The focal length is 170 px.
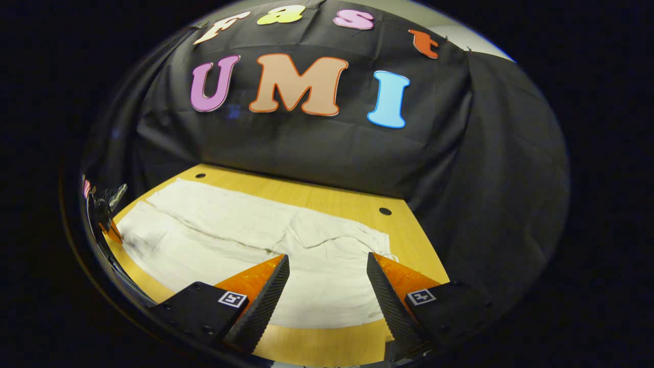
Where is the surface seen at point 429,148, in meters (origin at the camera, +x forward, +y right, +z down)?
(0.601, 0.451, -0.197)

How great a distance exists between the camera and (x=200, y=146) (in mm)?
607

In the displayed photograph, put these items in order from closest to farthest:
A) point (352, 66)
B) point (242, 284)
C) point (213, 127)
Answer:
point (242, 284), point (352, 66), point (213, 127)

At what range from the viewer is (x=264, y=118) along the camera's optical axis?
559mm

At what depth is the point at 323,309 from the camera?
22.7 centimetres

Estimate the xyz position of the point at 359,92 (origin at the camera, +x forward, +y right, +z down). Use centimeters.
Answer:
(51.6, 12.1, -41.2)

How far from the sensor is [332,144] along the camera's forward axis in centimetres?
61.0

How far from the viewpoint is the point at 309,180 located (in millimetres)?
689

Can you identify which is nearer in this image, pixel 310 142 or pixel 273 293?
pixel 273 293

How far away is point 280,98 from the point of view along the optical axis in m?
0.517

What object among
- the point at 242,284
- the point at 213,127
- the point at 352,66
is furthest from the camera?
the point at 213,127

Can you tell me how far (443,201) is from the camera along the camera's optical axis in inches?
26.94

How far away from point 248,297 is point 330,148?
60.5 centimetres

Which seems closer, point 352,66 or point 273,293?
point 273,293

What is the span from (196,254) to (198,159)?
623mm

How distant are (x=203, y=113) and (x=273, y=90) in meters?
0.368

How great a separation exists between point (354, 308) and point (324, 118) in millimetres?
656

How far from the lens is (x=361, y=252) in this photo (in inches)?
15.09

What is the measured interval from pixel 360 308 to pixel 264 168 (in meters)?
0.654

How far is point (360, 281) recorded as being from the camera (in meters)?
0.296

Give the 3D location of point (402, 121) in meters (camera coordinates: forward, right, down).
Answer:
(0.559, 0.303, -0.303)

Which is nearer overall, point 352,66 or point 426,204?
point 352,66

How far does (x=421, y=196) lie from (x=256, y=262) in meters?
0.749
